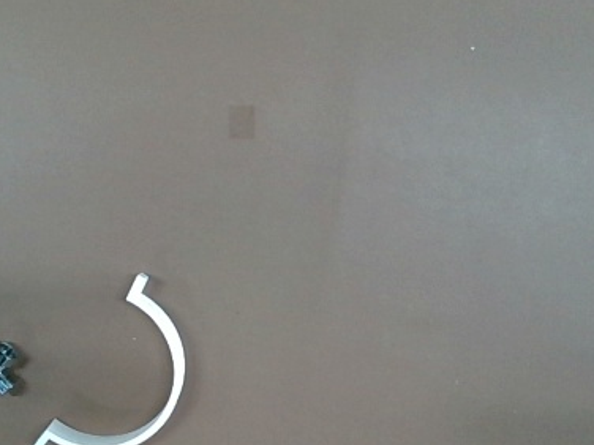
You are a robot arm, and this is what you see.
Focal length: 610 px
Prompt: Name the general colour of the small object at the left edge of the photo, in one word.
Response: Dark

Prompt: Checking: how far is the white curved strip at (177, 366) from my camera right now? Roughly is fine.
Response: 55 centimetres.

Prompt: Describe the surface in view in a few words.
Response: A plain, smooth brownish-grey surface

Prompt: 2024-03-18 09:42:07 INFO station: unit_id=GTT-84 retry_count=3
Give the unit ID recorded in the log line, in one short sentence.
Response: The unit ID is GTT-84.

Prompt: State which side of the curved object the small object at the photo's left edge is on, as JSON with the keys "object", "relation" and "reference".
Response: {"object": "small object", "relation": "left of", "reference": "curved object"}

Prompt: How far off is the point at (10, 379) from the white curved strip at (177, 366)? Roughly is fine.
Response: 16 centimetres.

